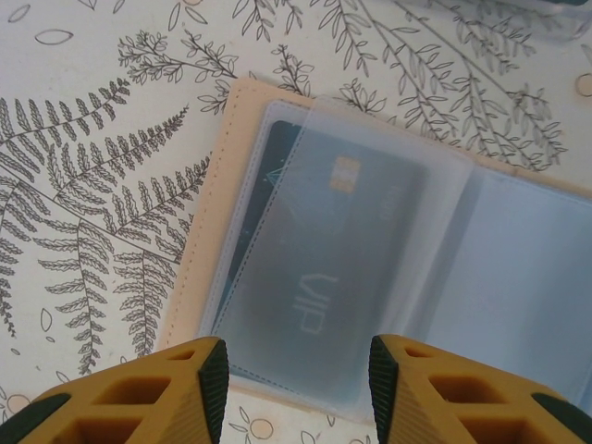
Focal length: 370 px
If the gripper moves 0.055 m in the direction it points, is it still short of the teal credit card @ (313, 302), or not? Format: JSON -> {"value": false}
